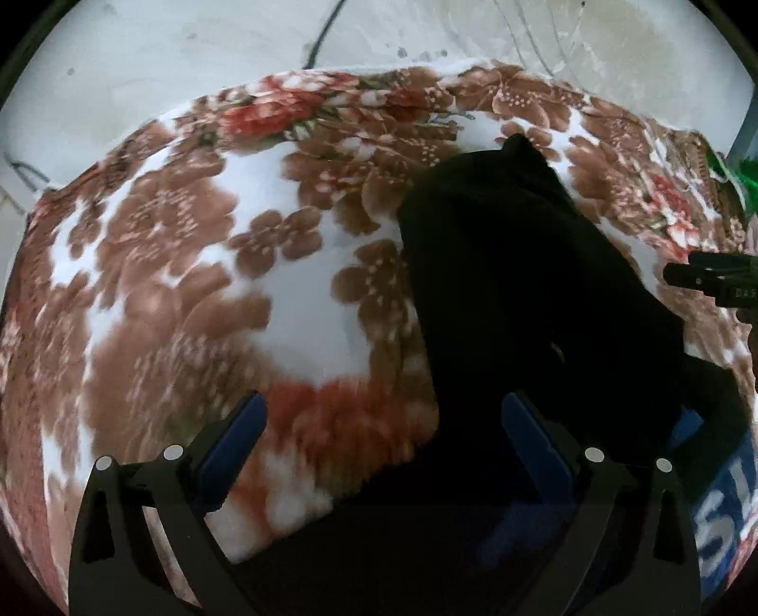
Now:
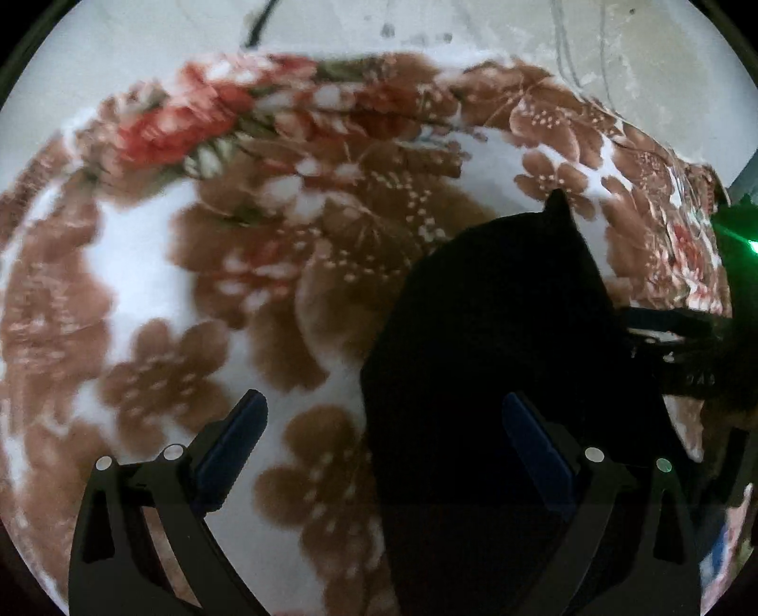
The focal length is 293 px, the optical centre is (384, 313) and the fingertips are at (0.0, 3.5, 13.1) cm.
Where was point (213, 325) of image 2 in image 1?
[310, 209]
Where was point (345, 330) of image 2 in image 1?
[390, 207]
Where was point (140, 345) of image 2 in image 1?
[257, 223]
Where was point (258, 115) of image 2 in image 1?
[327, 108]
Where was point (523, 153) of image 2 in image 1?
[501, 124]
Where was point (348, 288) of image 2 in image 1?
[391, 186]
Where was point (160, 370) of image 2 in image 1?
[272, 232]
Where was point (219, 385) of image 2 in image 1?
[313, 234]
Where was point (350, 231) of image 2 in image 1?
[390, 162]
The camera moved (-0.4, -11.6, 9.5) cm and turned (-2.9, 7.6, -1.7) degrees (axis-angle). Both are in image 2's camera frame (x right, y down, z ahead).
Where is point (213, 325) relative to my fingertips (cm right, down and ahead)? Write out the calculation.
Same point in image 1: (310, 209)
Lens distortion: too large to triangulate
Estimated depth: about 13.2 cm
Right of the camera: about -8.8 cm
Down from the camera: about 0.6 cm
Offset = (right, down, depth) - fingertips = (-8.8, 0.6, 13.2) - (0.0, 3.5, 13.1) = (-8.8, -2.9, 0.1) cm
Is that point where the fingertips would close? no
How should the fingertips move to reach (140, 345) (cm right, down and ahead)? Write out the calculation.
Same point in image 1: (257, 223)
Lens distortion: too large to triangulate
Estimated depth: about 11.8 cm
Right of the camera: about -13.4 cm
Down from the camera: about 1.7 cm
Offset = (right, down, depth) - fingertips = (-13.4, 1.7, 11.8) - (0.0, 3.5, 13.1) = (-13.4, -1.8, -1.3) cm
Is that point where the fingertips would close? no
